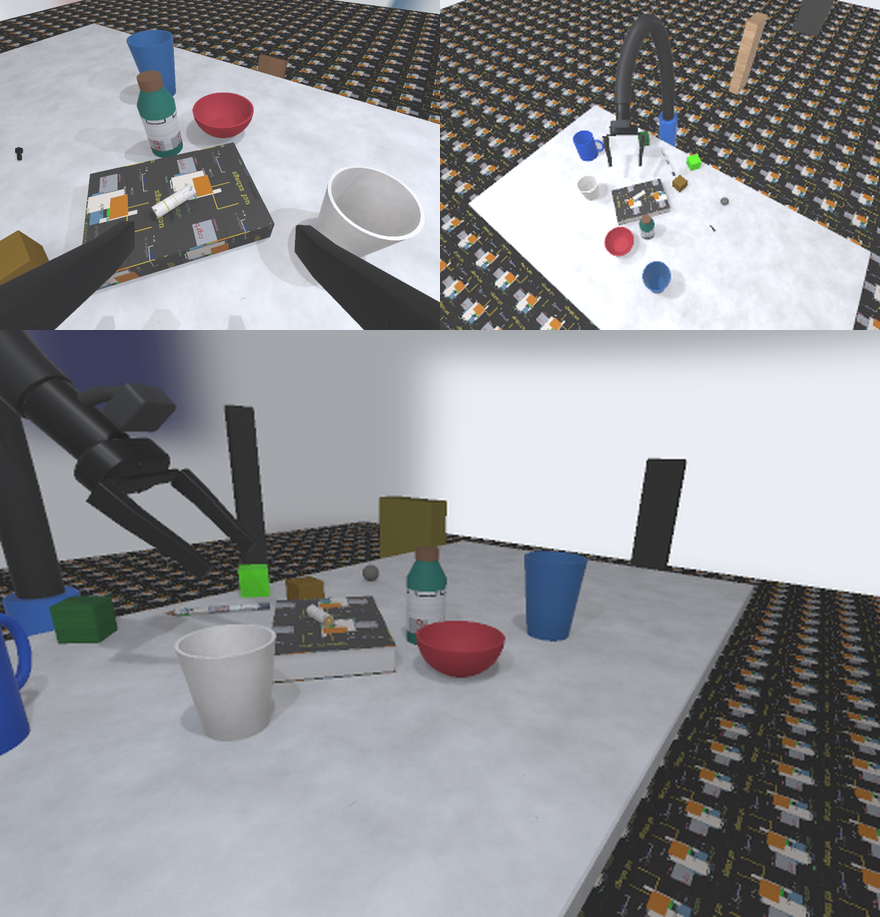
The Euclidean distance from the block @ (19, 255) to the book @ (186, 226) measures 6.2 in.
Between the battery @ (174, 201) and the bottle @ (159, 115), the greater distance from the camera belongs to the bottle.
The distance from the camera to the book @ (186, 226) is 9.4 in.
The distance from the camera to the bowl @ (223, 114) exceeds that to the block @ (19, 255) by 7.8 in.
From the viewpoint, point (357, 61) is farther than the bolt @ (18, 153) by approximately 70.7 in.
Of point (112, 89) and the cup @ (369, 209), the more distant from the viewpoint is point (112, 89).
